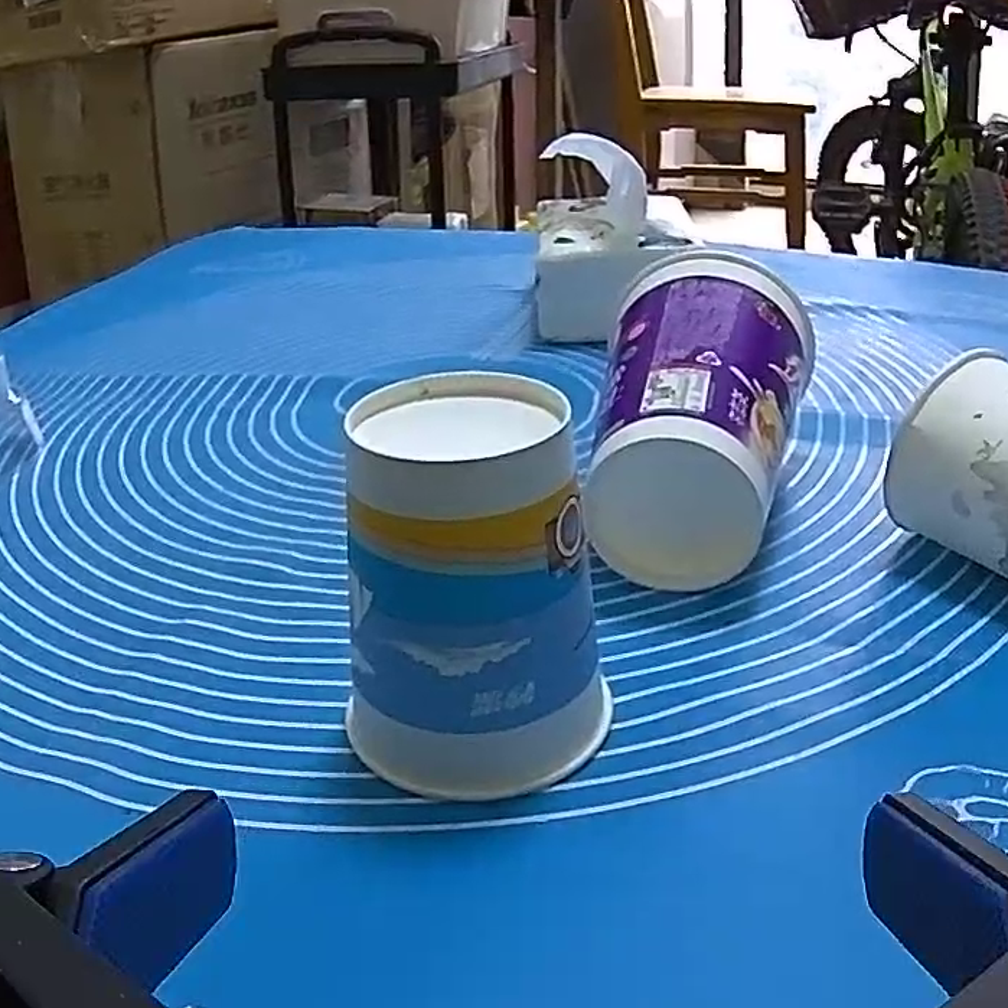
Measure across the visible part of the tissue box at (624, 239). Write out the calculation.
Actual span ≈ 7.7 cm
Endpoints: (539, 237), (689, 242)
Apparent span = sqrt((689 - 539)^2 + (242 - 237)^2) = 150 px
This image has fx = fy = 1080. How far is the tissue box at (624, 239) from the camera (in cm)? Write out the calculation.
Depth = focal length * actual span / apparent span = 1080 * 7.7 / 150 = 55.4 cm
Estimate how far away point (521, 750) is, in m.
0.247
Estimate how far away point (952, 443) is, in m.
0.316
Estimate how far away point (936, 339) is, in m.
0.555
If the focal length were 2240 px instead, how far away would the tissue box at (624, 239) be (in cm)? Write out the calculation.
Depth = focal length * actual span / apparent span = 2240 * 7.7 / 150 = 115.0 cm
